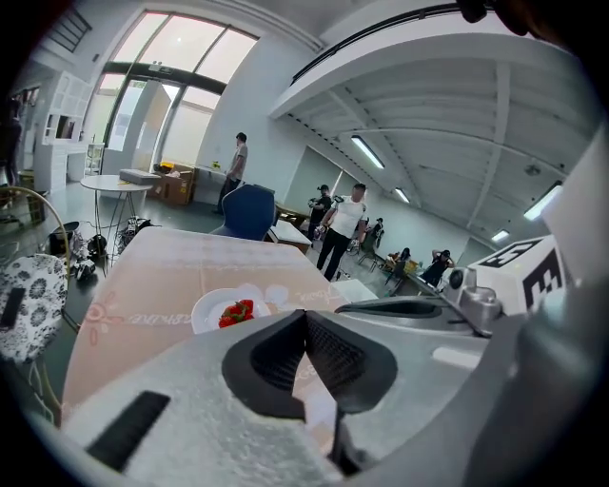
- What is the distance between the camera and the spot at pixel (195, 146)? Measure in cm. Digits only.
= 235.9
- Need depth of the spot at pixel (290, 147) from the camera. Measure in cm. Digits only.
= 324.5
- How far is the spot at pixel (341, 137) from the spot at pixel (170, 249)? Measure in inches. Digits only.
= 156.9
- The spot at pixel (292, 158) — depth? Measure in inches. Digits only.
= 133.9
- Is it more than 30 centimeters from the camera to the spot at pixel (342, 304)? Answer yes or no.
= yes
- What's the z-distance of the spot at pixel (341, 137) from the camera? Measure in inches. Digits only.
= 120.6
